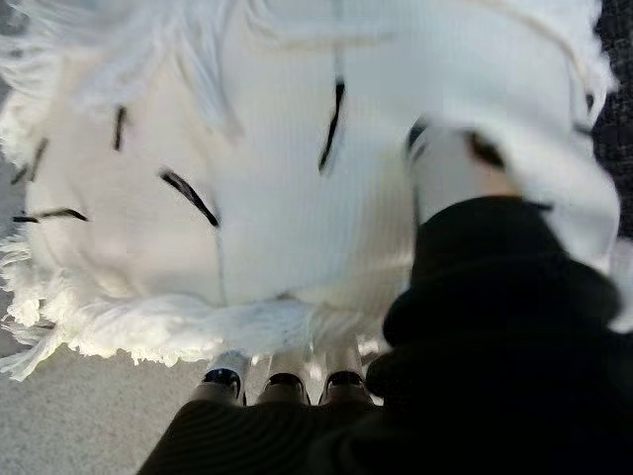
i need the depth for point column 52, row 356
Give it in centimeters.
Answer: 27.6
